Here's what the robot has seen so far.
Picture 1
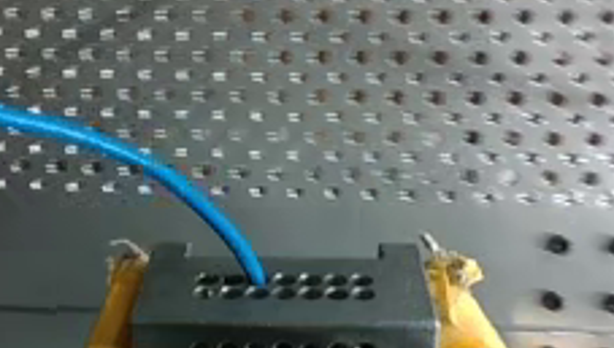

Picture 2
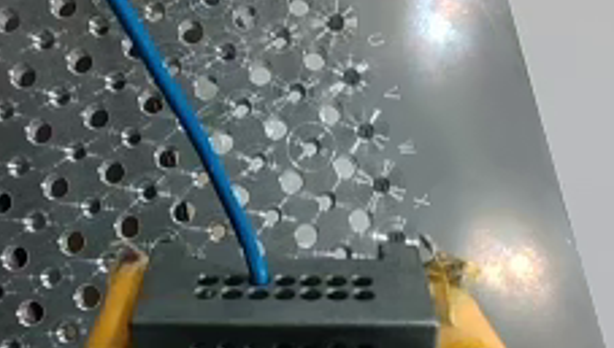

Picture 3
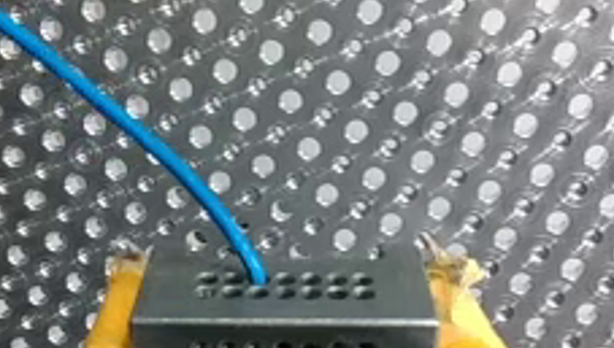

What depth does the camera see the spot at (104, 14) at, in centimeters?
32.9cm.

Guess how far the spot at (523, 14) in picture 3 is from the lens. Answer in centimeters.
32.2cm.

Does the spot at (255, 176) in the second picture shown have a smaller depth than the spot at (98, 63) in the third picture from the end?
Yes.

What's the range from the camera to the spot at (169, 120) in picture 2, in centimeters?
29.7cm.

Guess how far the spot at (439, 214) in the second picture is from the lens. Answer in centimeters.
30.2cm.

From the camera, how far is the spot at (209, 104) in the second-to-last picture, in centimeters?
29.9cm.

